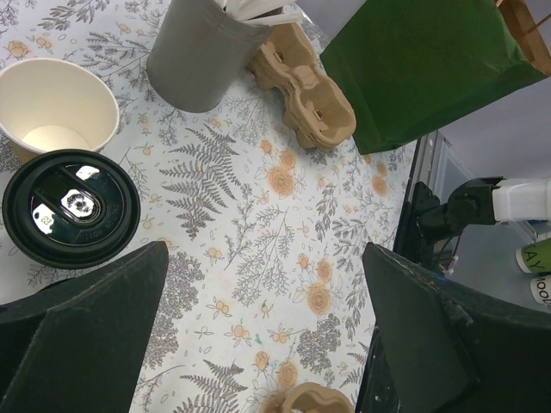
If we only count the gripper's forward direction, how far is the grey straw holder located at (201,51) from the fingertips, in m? around 0.268 m
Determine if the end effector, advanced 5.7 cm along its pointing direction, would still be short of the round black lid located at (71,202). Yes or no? yes
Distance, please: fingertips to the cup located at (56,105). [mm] around 276 mm
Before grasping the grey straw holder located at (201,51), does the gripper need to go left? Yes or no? yes
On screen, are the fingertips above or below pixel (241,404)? above
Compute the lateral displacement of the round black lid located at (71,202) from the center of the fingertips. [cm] 13.7 cm to the left
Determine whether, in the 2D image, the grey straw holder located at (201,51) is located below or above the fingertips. above
